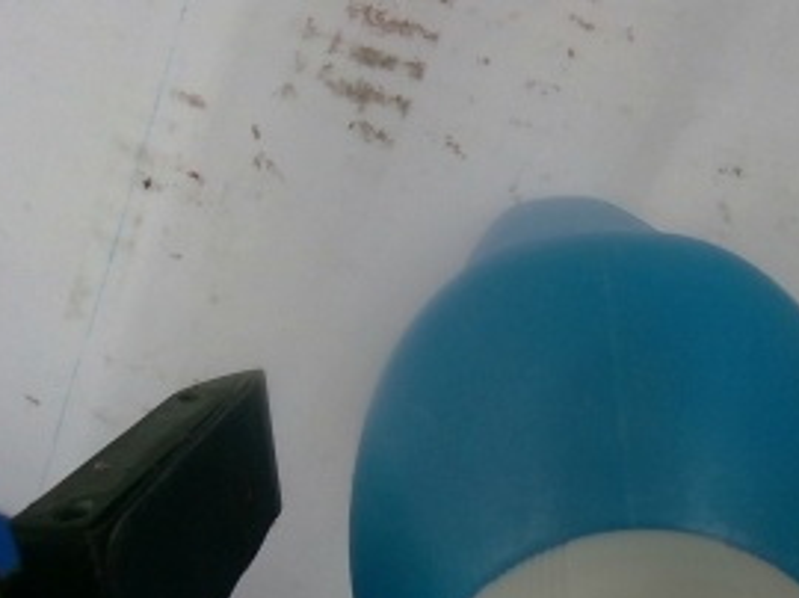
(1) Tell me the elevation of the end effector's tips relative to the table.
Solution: 11.2 cm.
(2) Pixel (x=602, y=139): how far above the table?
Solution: 0.0 cm.
